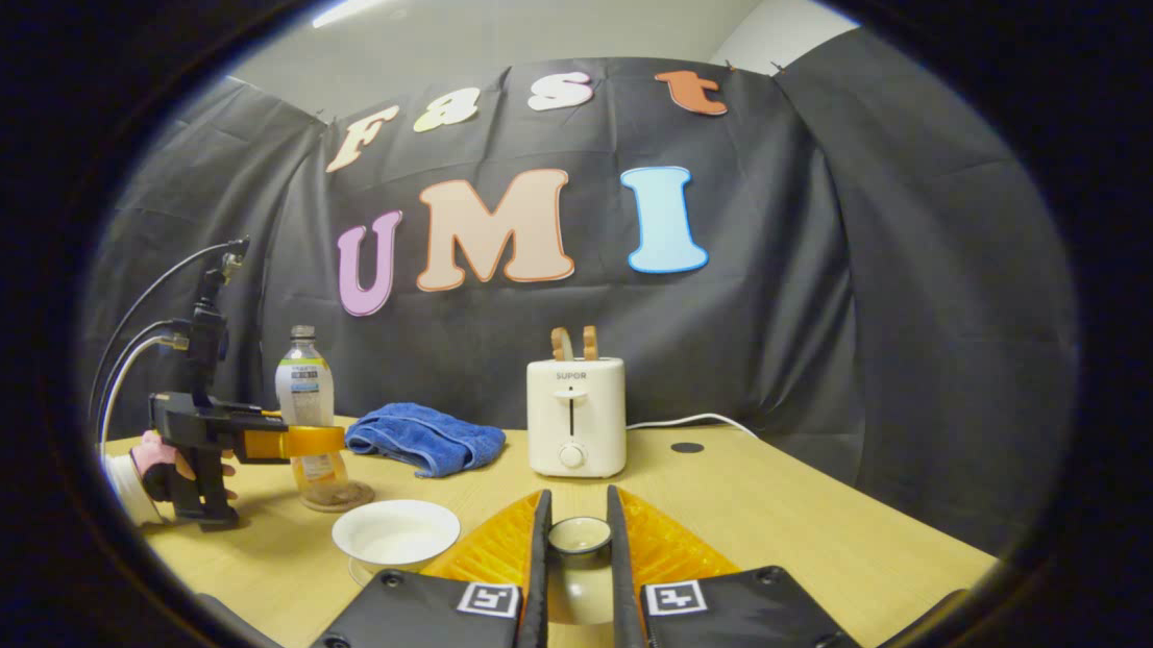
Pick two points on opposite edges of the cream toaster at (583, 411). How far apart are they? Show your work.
True span ~ 13.2 cm
Edge pixels: (527, 413), (625, 410)
Span in pixels = sqrt((625 - 527)**2 + (413 - 410)**2) = 98 px
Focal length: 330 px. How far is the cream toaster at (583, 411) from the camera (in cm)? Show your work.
Distance from the camera = focal length * true span / span in pixels = 330 * 13.2 / 98 = 44.4 cm
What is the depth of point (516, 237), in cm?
75.4
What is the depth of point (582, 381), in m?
0.423
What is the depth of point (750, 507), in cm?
30.4
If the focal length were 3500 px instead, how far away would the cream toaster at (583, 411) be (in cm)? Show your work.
Distance from the camera = focal length * true span / span in pixels = 3500 * 13.2 / 98 = 471.4 cm
